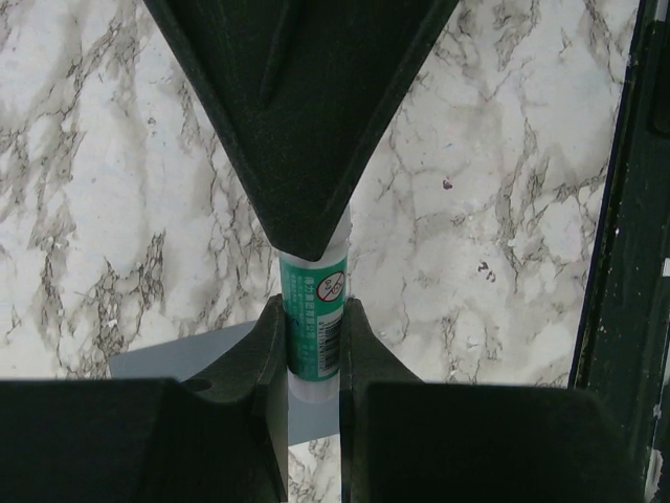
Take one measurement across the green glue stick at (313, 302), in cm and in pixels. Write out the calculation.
Physical span ≈ 1.8 cm
Endpoints: (283, 300), (344, 305)
Span in pixels = √((344 − 283)² + (305 − 300)²) = 61 px
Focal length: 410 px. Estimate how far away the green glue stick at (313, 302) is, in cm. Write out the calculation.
Depth = focal length × physical span / span in pixels = 410 × 1.8 / 61 = 12.1 cm
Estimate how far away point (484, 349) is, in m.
0.356
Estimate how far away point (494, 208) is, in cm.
36.8
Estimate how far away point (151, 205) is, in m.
0.369
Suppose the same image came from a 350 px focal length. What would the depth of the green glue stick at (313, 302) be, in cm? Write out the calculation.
Depth = focal length × physical span / span in pixels = 350 × 1.8 / 61 = 10.3 cm
